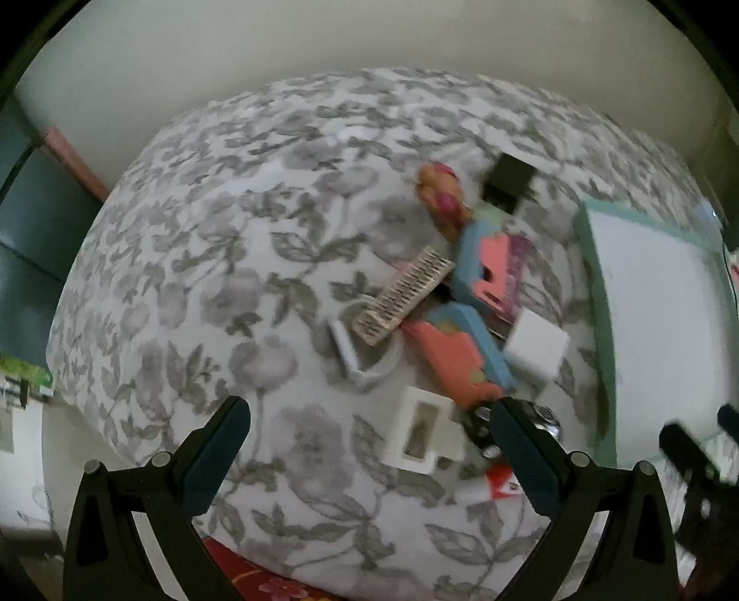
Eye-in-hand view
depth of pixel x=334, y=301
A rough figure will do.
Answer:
0.22 m.
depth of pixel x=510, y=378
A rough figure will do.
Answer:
0.16 m.
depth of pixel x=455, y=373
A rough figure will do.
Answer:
0.16 m.
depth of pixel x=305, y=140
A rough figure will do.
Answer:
0.30 m.
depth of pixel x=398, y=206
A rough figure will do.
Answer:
0.24 m.
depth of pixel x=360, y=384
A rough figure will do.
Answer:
0.19 m.
